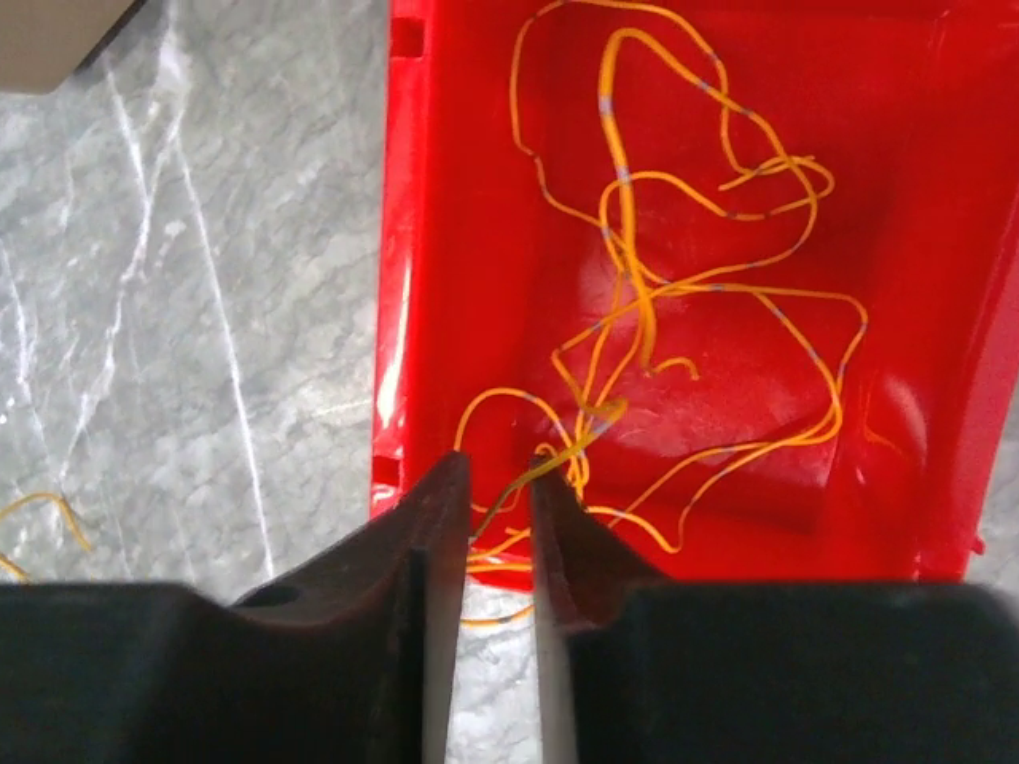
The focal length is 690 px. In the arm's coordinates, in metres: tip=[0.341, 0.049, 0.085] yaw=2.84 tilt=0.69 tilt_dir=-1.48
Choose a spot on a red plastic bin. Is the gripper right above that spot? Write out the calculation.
Red plastic bin: pixel (940, 94)
Going straight down, the gripper lands at: (576, 384)
Error right in the image ≈ 0.090 m
Error up in the image ≈ 0.081 m
Image right, in the arm's axes = (cos(yaw), sin(yaw)) = (cos(2.84), sin(2.84)) = (-0.955, 0.297)
Image up, in the arm's axes = (-sin(yaw), cos(yaw)) = (-0.297, -0.955)
Move = error right × image right + error up × image up = 0.090 × (-0.955, 0.297) + 0.081 × (-0.297, -0.955) = (-0.110, -0.051) m
New position = tip + move = (0.341, 0.049) + (-0.110, -0.051) = (0.231, -0.002) m
Distance to move = √((-0.110)² + (-0.051)²) = 0.121 m
Lined up (within 0.02 m)? 0.121 ≥ 0.02, so no
